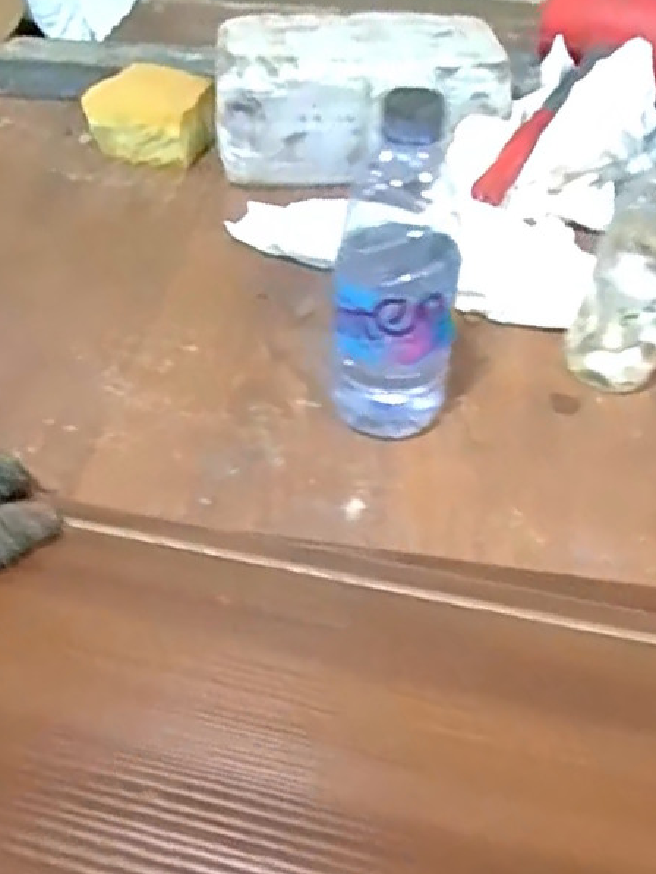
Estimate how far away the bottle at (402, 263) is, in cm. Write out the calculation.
Opposite edges: (403, 87), (389, 440)
Actual size: about 19.2 cm
Size in the image = sqrt((403 - 389)^2 + (440 - 87)^2) = 353 px
Focal length: about 850 px
Distance from the camera = focal length * actual size / size in the image = 850 * 19.2 / 353 = 46.2 cm
